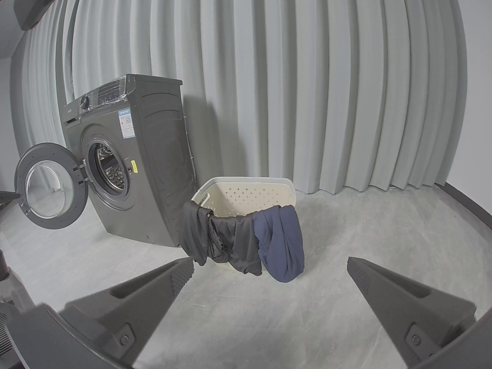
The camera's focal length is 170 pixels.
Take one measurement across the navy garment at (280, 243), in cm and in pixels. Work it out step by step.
Actual size ≈ 14.5 cm
Edges: (258, 248), (302, 240)
Apparent size = √((302 - 258)² + (248 - 240)²) = 45 px
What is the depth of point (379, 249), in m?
0.72
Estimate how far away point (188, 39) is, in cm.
80.1
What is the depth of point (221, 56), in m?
0.86
